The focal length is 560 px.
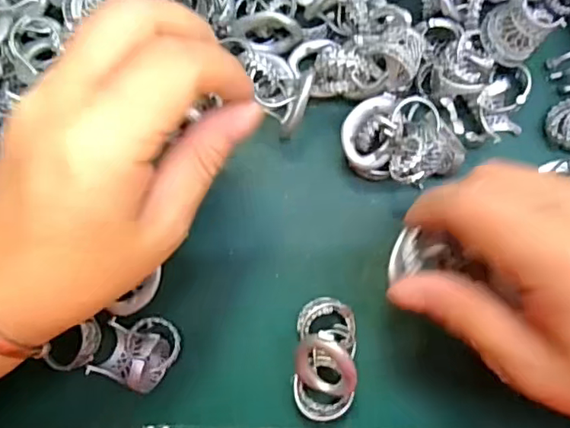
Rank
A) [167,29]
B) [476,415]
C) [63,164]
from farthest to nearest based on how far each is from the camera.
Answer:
1. [476,415]
2. [167,29]
3. [63,164]

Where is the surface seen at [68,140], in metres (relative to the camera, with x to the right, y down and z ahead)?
(-0.060, -0.021, 0.157)

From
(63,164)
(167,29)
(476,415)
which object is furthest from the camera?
(476,415)

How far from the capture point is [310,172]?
0.923ft

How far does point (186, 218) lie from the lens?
0.194 meters

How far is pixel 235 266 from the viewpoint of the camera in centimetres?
27.9

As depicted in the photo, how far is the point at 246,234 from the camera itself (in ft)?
0.922

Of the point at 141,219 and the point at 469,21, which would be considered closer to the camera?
the point at 141,219

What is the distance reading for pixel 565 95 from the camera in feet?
0.910

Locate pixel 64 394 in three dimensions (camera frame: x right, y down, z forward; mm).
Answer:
(-104, 85, 272)

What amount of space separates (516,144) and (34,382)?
26.4 centimetres

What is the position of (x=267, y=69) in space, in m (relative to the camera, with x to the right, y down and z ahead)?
(-0.008, -0.069, 0.261)

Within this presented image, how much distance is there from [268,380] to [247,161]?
108 mm

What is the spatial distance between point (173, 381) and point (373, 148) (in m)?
0.146

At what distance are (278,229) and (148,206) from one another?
10.3 cm

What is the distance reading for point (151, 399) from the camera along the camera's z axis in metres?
0.272

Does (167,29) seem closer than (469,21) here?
Yes

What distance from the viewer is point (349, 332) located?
0.266 m

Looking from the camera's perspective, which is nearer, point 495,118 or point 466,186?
point 466,186

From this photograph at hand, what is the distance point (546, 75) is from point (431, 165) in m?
0.084

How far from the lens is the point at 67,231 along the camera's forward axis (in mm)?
167

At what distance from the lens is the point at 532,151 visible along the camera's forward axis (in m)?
0.284

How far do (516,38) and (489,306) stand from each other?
14.2 cm
